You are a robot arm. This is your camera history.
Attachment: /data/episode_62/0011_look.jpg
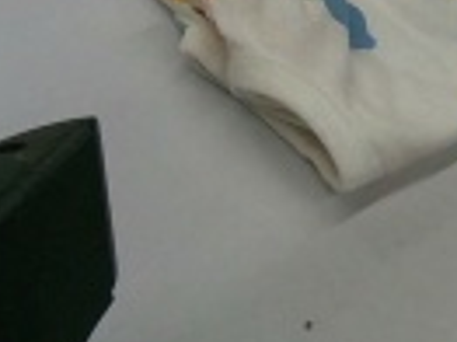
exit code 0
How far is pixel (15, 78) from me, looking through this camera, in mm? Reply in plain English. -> Roughly 239 mm.
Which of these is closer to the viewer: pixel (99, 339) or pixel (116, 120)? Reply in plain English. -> Pixel (99, 339) is nearer the lens.
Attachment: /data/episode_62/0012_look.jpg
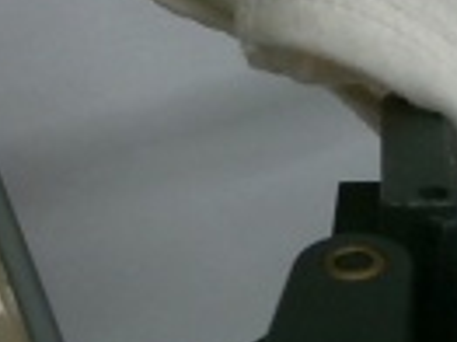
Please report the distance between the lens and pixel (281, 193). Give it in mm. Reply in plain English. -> Around 265 mm.
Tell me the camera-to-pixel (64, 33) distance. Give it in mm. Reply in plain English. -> That's 271 mm.
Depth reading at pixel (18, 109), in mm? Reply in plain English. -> It's 258 mm away.
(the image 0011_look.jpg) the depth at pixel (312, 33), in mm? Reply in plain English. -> Roughly 229 mm.
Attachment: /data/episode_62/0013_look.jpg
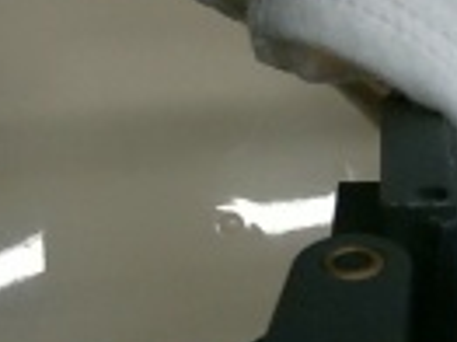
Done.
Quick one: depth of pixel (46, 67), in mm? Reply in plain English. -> Somewhere near 272 mm.
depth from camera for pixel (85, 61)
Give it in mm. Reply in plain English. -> 277 mm, roughly.
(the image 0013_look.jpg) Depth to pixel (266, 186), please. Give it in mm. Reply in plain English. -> I'd say 275 mm.
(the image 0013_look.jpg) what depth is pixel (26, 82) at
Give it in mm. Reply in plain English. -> Its depth is about 269 mm.
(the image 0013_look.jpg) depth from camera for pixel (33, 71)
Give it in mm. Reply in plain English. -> Roughly 271 mm.
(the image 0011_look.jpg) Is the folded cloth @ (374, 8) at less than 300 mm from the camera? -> yes
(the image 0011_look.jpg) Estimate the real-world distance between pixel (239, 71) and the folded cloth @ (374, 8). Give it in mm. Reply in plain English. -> That's roughly 66 mm.
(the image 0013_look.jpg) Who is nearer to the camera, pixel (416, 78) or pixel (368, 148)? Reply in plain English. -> It looks like pixel (416, 78) is nearer.
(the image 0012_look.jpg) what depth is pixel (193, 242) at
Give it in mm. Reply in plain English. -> 252 mm, roughly.
